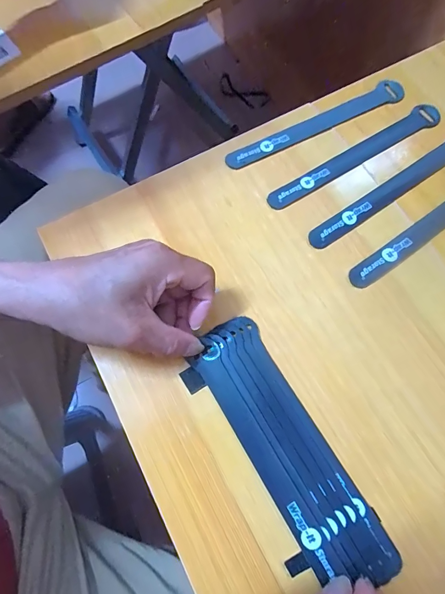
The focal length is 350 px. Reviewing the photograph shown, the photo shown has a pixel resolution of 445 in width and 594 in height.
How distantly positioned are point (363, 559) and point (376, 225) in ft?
0.840

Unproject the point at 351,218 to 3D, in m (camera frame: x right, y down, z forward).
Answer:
(0.117, -0.071, 0.319)

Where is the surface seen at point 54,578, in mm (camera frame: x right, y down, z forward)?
(-147, 247, 310)

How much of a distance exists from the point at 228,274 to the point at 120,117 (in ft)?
2.752

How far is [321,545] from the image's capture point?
236 millimetres

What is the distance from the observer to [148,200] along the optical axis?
336mm

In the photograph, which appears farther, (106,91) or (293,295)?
(106,91)

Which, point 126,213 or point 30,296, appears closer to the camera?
point 30,296

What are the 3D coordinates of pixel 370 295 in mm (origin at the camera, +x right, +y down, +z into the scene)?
(125, -1, 299)

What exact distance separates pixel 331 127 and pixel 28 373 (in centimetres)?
40.2

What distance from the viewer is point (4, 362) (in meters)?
0.359

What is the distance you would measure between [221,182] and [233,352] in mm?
163

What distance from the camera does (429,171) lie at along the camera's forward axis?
338mm

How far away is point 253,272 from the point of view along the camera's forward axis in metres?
0.306

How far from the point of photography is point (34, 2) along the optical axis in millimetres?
418

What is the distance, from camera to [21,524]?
328 mm

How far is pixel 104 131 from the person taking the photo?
980 mm

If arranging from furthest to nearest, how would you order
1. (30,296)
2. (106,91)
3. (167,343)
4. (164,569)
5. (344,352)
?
(106,91) > (164,569) > (344,352) > (167,343) > (30,296)

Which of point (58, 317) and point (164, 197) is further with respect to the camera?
point (164, 197)

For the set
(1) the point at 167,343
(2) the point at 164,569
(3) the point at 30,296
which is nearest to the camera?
(3) the point at 30,296

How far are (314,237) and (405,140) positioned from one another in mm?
144

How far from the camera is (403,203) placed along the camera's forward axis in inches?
12.81
